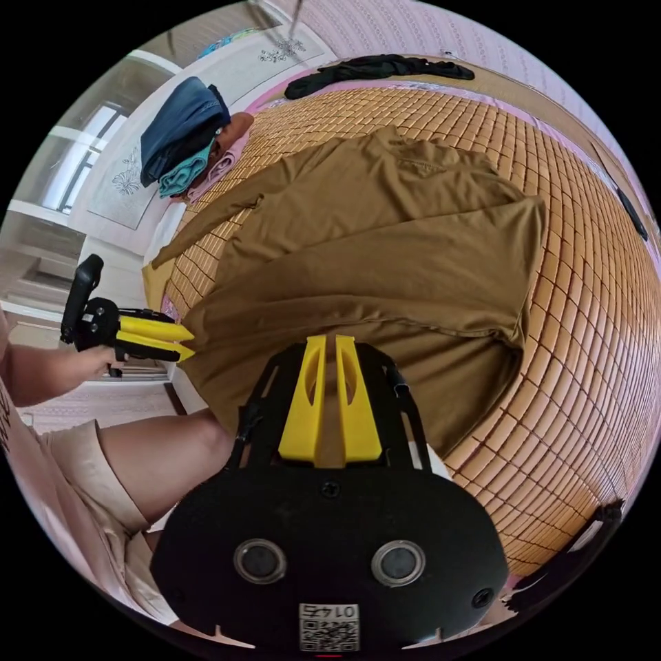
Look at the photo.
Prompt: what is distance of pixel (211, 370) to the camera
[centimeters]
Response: roughly 29.5 cm

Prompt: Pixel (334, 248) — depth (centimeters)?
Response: roughly 22.5 cm

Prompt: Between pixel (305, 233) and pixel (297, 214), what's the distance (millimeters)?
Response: roughly 45 mm

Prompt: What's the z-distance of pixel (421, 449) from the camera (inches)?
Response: roughly 2.3 in

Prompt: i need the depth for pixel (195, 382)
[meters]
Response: roughly 0.323 m

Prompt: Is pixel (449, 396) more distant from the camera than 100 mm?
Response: yes

